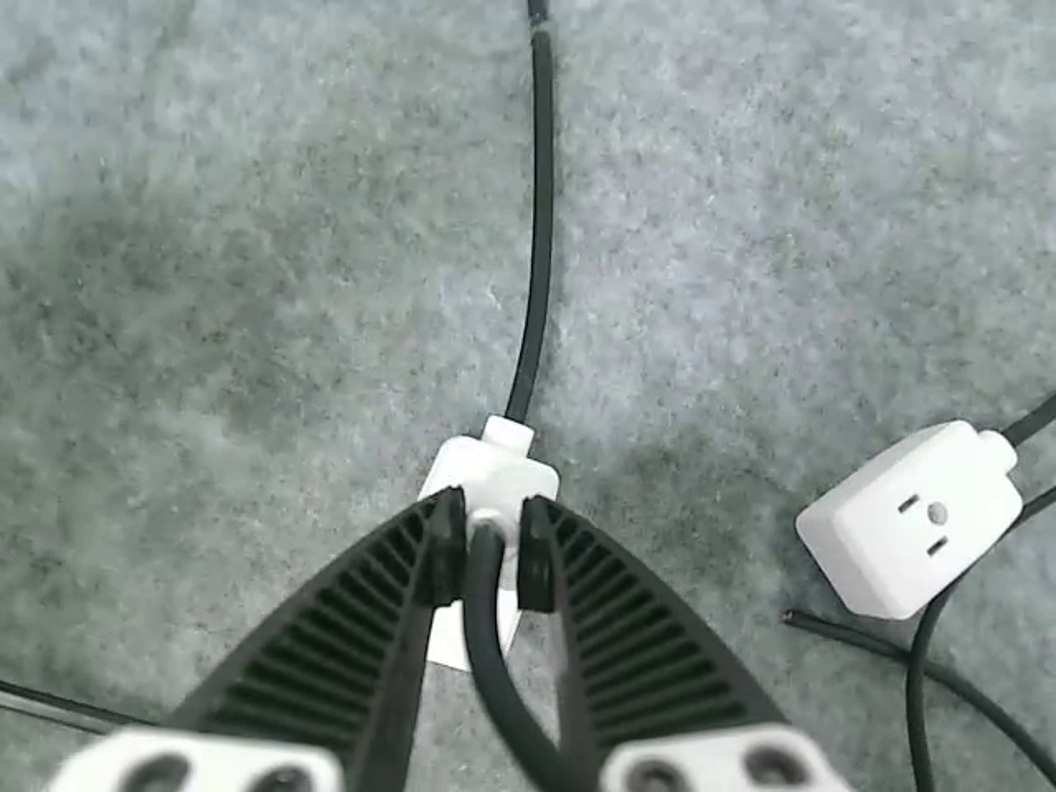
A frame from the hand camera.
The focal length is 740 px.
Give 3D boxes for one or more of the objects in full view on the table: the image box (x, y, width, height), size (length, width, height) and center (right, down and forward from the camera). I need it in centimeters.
white plastic adapter: [795, 421, 228, 199], [5.6, 3.2, 2.3], [9.6, 2.8, 18.7] cm

